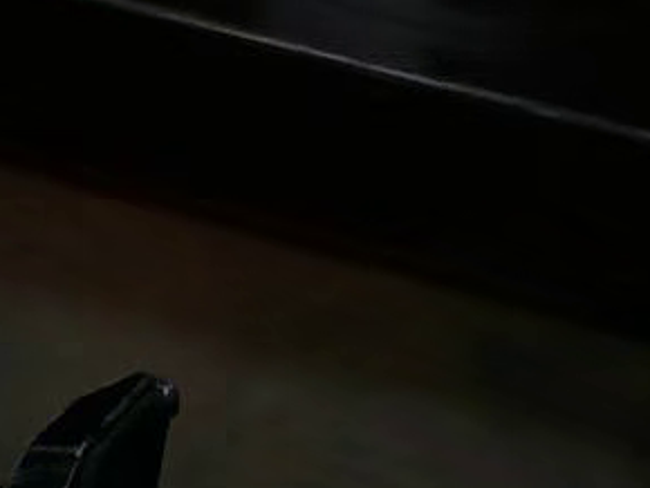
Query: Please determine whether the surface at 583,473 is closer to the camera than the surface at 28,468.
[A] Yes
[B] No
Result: [B]
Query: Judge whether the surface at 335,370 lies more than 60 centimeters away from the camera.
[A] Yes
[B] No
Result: [B]
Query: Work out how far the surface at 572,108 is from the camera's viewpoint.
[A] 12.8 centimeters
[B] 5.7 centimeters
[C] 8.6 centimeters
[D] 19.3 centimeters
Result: [D]
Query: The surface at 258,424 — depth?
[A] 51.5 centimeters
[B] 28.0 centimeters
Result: [B]
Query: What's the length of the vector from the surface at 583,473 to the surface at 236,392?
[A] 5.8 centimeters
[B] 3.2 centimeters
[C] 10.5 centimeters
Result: [C]
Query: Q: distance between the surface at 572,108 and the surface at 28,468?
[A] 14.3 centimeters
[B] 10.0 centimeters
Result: [A]
